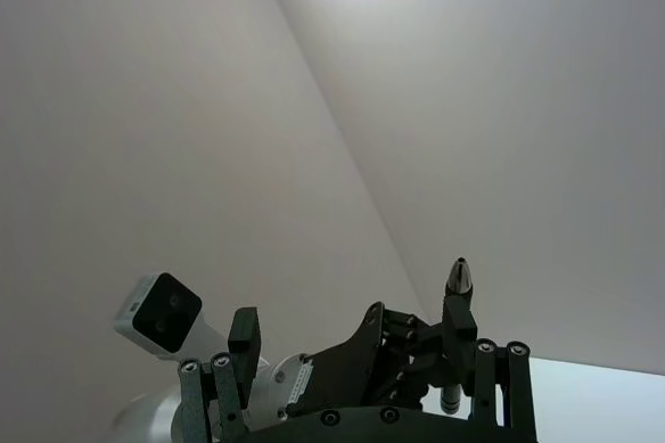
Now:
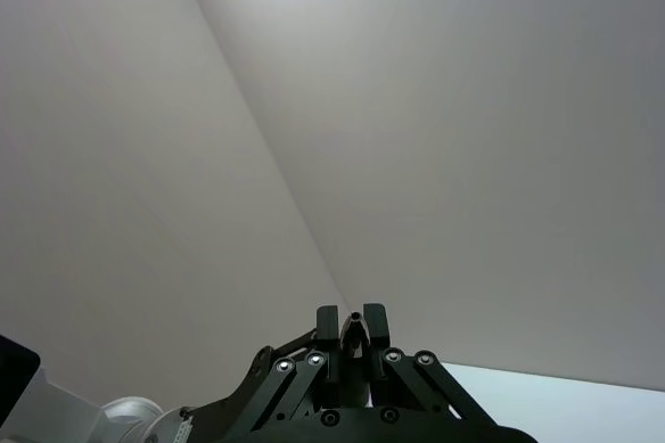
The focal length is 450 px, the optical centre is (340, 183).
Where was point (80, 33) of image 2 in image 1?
[187, 45]
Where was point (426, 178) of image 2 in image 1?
[502, 173]
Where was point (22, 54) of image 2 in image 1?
[142, 64]
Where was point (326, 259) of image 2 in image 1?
[399, 252]
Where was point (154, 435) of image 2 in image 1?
[281, 372]
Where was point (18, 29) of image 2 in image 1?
[140, 43]
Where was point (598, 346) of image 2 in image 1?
out of view
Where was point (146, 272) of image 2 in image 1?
[240, 257]
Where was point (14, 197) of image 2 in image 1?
[136, 187]
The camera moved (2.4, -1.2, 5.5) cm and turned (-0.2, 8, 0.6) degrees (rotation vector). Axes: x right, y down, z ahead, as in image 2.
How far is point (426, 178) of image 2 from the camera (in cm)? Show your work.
Match in image 1: (502, 173)
Lens distortion: small
Without the rotation = (502, 173) rotated by (0.2, -8, -0.6) degrees = (434, 171)
Parallax in x = 434 − 426 = 8 px, too small to triangulate
Depth by eye ≈ 64.8 cm
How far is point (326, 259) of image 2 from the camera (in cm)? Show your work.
Match in image 1: (399, 252)
Lens distortion: small
Without the rotation = (399, 252) rotated by (0.2, -8, -0.6) degrees = (337, 250)
Parallax in x = 337 − 326 = 11 px
Pixels from centre = 337 − 340 = -3 px
Depth = (focal length × move right − pixels from centre × move ahead) ÷ parallax = (450 × 2.4 − (-3) × 5.5) ÷ 11 = (1080 − (-16.5)) ÷ 11 = 1096.5 ÷ 11 = 99.7 cm
